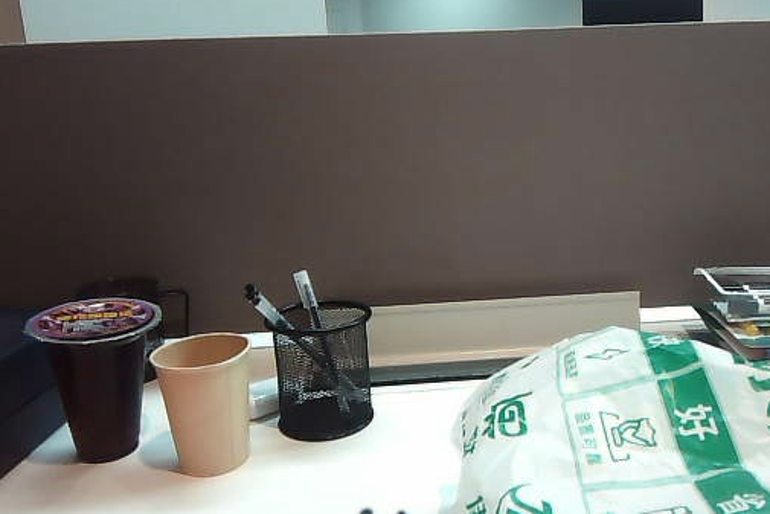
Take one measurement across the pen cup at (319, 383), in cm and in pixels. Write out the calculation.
True size: about 9.6 cm
Endpoints: (318, 329), (321, 440)
Size in pixels = sqrt((321 - 318)^2 + (440 - 329)^2) = 111 px
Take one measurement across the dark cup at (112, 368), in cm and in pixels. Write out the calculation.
True size: about 11.5 cm
Endpoints: (84, 301), (138, 430)
Size in pixels = sqrt((138 - 84)^2 + (430 - 301)^2) = 140 px
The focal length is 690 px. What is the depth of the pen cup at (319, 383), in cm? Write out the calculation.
Distance from the camera = focal length * true size / size in pixels = 690 * 9.6 / 111 = 59.7 cm
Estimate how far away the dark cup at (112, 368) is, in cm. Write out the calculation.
Distance from the camera = focal length * true size / size in pixels = 690 * 11.5 / 140 = 56.7 cm
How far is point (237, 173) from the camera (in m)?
0.744
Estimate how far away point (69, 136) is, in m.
0.719
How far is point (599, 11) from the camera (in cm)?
359.3
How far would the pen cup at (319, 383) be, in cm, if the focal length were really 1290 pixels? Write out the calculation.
Distance from the camera = focal length * true size / size in pixels = 1290 * 9.6 / 111 = 111.6 cm
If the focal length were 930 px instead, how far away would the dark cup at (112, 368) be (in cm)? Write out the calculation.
Distance from the camera = focal length * true size / size in pixels = 930 * 11.5 / 140 = 76.4 cm
